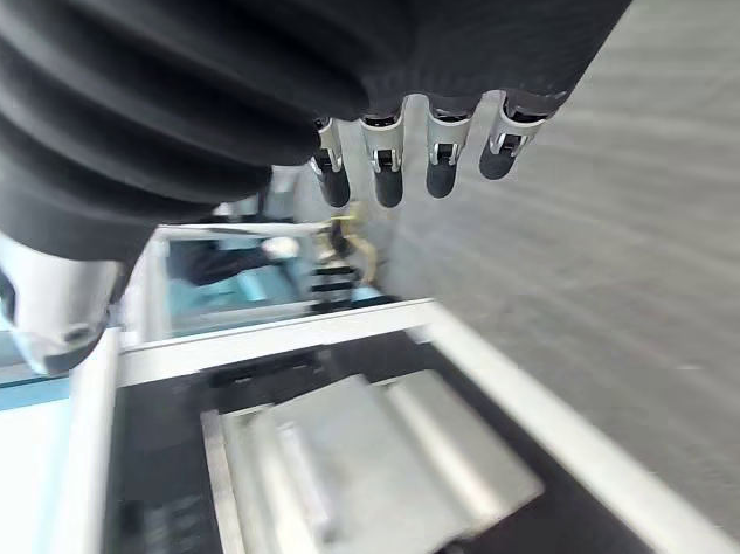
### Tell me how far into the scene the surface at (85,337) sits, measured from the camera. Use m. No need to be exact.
0.17 m

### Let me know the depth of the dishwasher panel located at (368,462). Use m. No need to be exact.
0.49 m

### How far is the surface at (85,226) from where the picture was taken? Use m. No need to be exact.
0.11 m

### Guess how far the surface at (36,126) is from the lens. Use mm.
62 mm

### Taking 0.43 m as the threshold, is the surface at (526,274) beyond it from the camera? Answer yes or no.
yes

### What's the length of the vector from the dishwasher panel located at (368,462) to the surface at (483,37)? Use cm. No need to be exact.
52 cm

